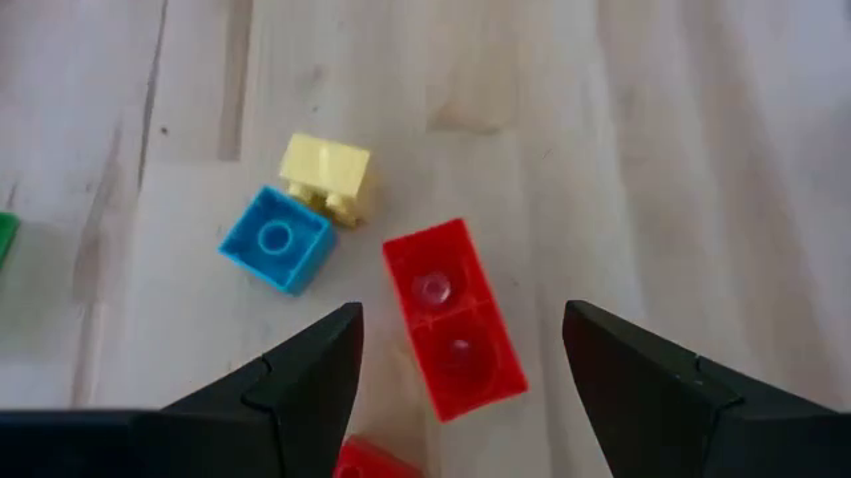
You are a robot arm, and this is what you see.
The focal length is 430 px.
1. Planning a pinch grasp: is the yellow block at 327,169 narrower than the 5 centimeters finger gap?
Yes
2. I'd like the distance from the camera to the wooden worktop at 692,158. (Unit: cm) Answer in a sentence.
In this image, the depth of the wooden worktop at 692,158 is roughly 20.4 centimeters.
3. What depth does the camera see the blue block at 277,239 at, in cm? Answer in a sentence.
The blue block at 277,239 sits 17.0 centimeters from the camera.
4. What depth does the camera see the red two-stud plastic block at 452,319 at, in cm? Answer in a sentence.
The red two-stud plastic block at 452,319 appears at a camera distance of 14.5 centimeters.
